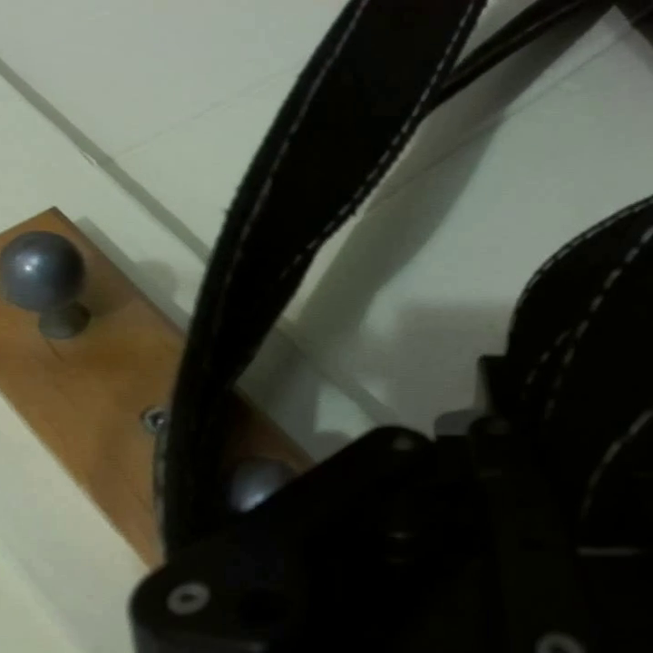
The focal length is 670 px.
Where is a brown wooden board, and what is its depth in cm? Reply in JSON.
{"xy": [86, 389], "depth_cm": 17.0}
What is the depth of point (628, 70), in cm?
33.0
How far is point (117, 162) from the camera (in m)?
0.259
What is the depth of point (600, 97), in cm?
31.5
